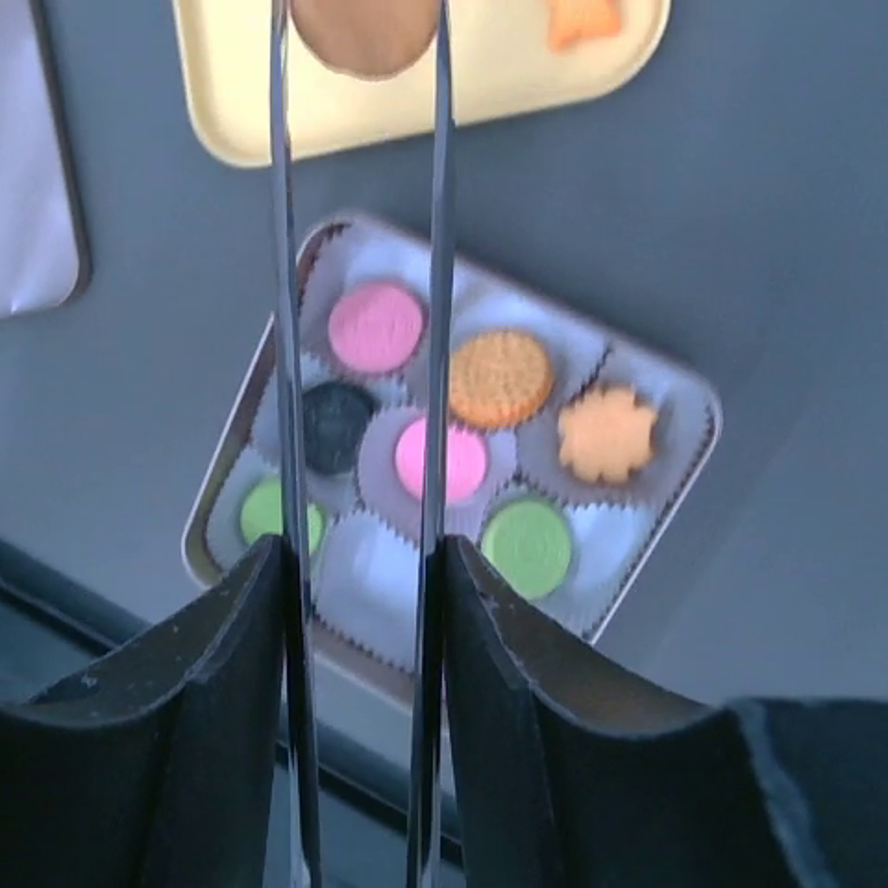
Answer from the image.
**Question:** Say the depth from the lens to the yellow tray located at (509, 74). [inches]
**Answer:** Roughly 12.6 in.

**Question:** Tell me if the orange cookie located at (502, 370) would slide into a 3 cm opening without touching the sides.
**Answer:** No.

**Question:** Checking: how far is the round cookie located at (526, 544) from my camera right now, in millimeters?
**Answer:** Roughly 330 mm.

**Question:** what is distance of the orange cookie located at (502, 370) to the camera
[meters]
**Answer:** Roughly 0.316 m.

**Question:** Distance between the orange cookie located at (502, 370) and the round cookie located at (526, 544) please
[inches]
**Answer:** Roughly 3.1 in.

